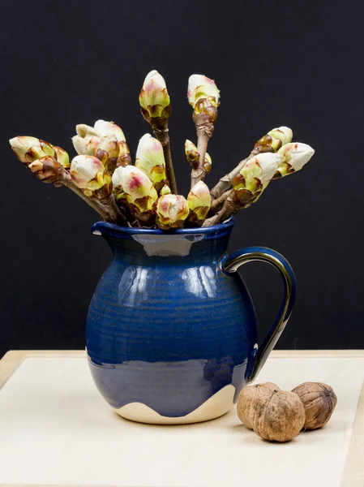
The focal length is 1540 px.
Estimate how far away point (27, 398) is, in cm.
110.4
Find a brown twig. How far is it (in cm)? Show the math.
Position in the image: (201, 145)
Edge pixels: (191, 187), (205, 114)
Span in pixels = sqrt((205 - 191)^2 + (187 - 114)^2) = 74 px
Actual span: about 5.2 cm
Depth = focal length * actual span / span in pixels = 1540 * 5.2 / 74 = 108.2 cm
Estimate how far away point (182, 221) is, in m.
1.009
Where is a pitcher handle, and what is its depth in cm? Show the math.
Position in the image: (287, 299)
Edge pixels: (253, 380), (261, 247)
Span in pixels = sqrt((261 - 253)^2 + (380 - 247)^2) = 133 px
Actual span: about 9.0 cm
Depth = focal length * actual span / span in pixels = 1540 * 9.0 / 133 = 104.2 cm
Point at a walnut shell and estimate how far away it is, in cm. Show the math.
Position in the image: (278, 415)
Edge pixels: (253, 425), (304, 407)
Span in pixels = sqrt((304 - 253)^2 + (425 - 407)^2) = 54 px
Actual span: about 3.5 cm
Depth = focal length * actual span / span in pixels = 1540 * 3.5 / 54 = 99.8 cm
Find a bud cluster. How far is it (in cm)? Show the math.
Position in the image: (156, 165)
Edge pixels: (24, 165), (306, 162)
Span in pixels = sqrt((306 - 24)^2 + (165 - 162)^2) = 282 px
Actual span: about 18.7 cm
Depth = focal length * actual span / span in pixels = 1540 * 18.7 / 282 = 102.1 cm
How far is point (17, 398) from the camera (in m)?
1.106
